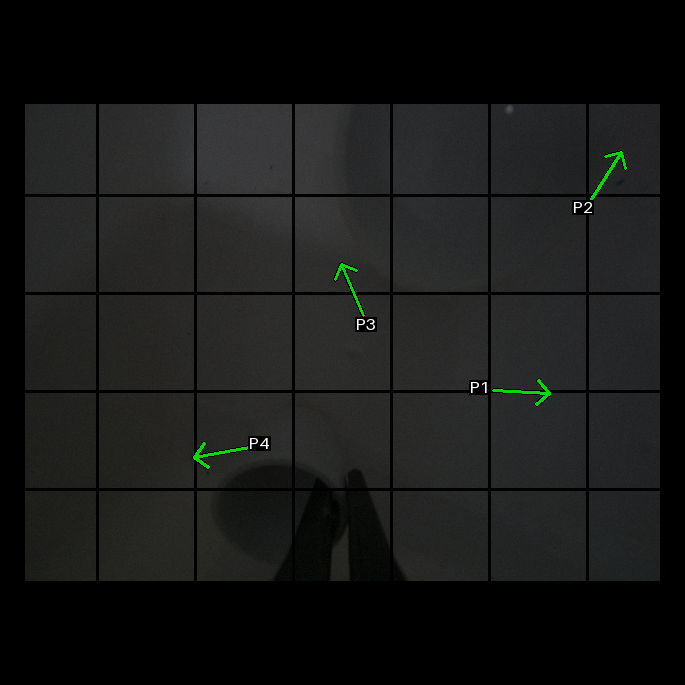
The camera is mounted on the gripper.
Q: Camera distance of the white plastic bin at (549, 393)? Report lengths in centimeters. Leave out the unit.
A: 10.1
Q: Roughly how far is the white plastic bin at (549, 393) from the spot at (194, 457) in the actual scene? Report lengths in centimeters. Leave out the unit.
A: 17.0
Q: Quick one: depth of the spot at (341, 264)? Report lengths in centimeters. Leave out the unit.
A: 10.1
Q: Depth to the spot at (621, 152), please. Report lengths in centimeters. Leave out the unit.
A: 7.6
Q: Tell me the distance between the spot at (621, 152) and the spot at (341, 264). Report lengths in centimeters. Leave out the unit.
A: 8.8
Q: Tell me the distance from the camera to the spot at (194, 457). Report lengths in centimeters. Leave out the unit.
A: 14.7
